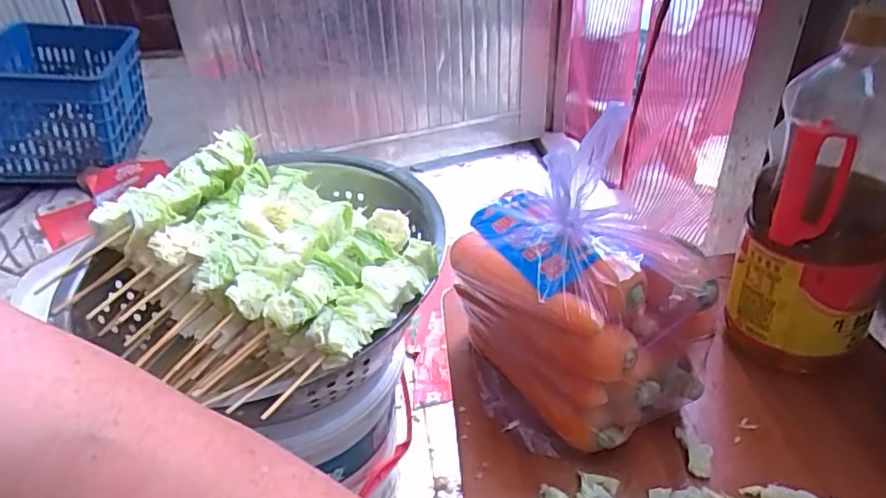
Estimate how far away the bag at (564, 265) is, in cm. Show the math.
Edge pixels: (548, 154), (676, 410)
Real span ≈ 23.4 cm
Span in the image = √((676 − 548)² + (410 − 154)²) = 286 px
Focal length ≈ 600 px
Depth = focal length × real span / span in the image = 600 × 23.4 / 286 = 49.1 cm
